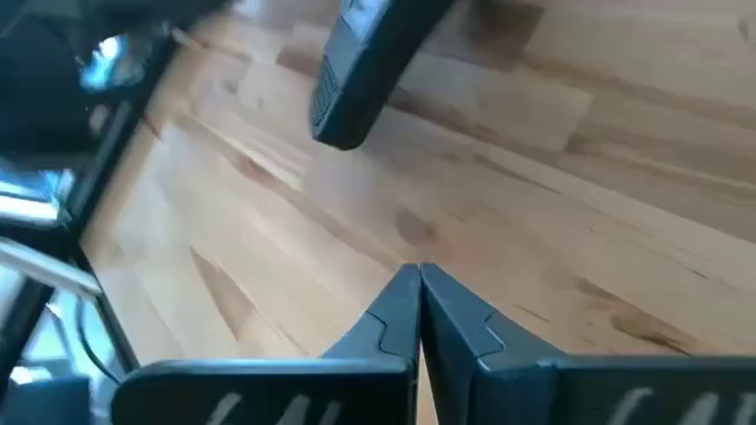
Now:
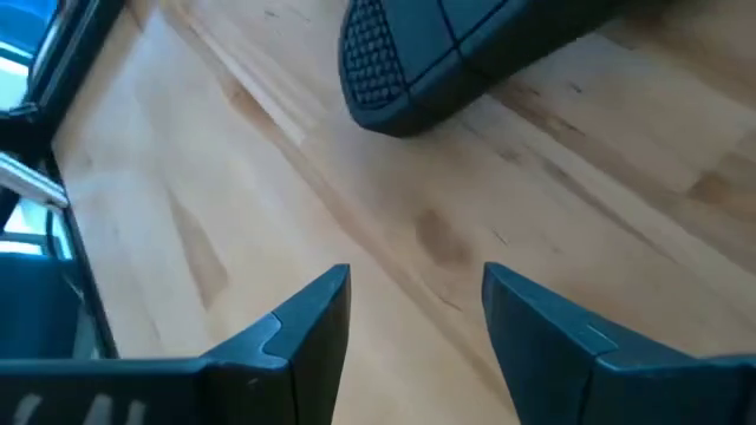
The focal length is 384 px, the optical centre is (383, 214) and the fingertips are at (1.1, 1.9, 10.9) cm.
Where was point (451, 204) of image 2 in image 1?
[414, 199]
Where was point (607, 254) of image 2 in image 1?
[527, 205]
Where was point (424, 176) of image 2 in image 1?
[392, 185]
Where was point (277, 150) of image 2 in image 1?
[282, 198]
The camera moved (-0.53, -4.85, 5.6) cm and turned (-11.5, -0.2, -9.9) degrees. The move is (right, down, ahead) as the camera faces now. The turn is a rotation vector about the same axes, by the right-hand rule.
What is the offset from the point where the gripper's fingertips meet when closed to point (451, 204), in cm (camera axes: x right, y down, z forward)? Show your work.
Match in image 1: (414, 199)
Lens distortion: small
Without the rotation = (414, 199) rotated by (11.5, 0.2, 9.9) degrees = (425, 126)
Shift in y = 126 - 204 = -78 px
Pixels from centre = 126 - 214 = -88 px
Depth = (focal length * move down - pixels from centre * move ahead) / shift = (384 * (-4.85) - (-88) * 5.6) / (-78) = (-1862.4 - (-492.8)) / (-78) = -1369.6 / (-78) = 17.6 cm
Right of the camera = (x - centre x) * depth / focal length = (451 - 383) * 17.6 / 384 = 3.1 cm
Down from the camera = (y - centre y) * depth / focal length = (204 - 214) * 17.6 / 384 = -0.5 cm
Offset = (right, down, depth) - fingertips = (3.1, -0.5, 17.6) - (1.1, 1.9, 10.9) = (2.0, -2.4, 6.7) cm
Between the fingers? no
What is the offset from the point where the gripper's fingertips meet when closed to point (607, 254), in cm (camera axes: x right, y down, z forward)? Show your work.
Match in image 1: (527, 205)
Lens distortion: small
Without the rotation = (527, 205) rotated by (11.5, 0.2, 9.9) degrees = (537, 153)
Shift in y = 153 - 254 = -101 px
Pixels from centre = 153 - 214 = -61 px
Depth = (focal length * move down - pixels from centre * move ahead) / shift = (384 * (-4.85) - (-61) * 5.6) / (-101) = (-1862.4 - (-341.6)) / (-101) = -1520.8 / (-101) = 15.1 cm
Right of the camera: about 9.0 cm
Down from the camera: about 1.6 cm
Offset = (right, down, depth) - fingertips = (9.0, 1.6, 15.1) - (1.1, 1.9, 10.9) = (7.9, -0.3, 4.2) cm
Between the fingers? no
